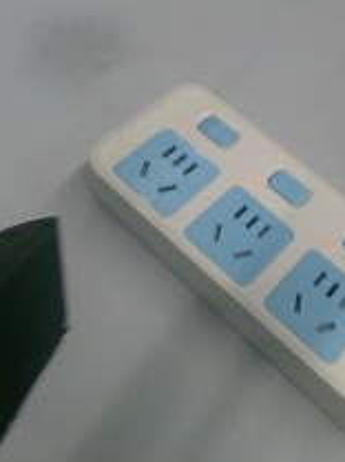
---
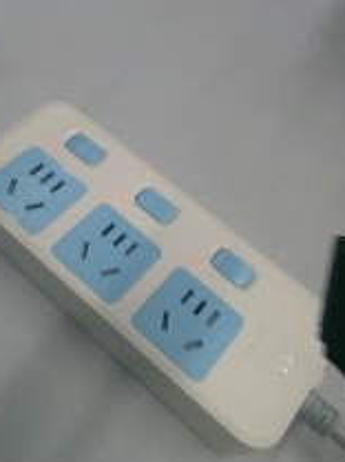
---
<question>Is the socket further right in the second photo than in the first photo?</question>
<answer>no</answer>
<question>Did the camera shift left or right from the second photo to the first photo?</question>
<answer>left</answer>
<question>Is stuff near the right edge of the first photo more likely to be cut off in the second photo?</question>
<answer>no</answer>
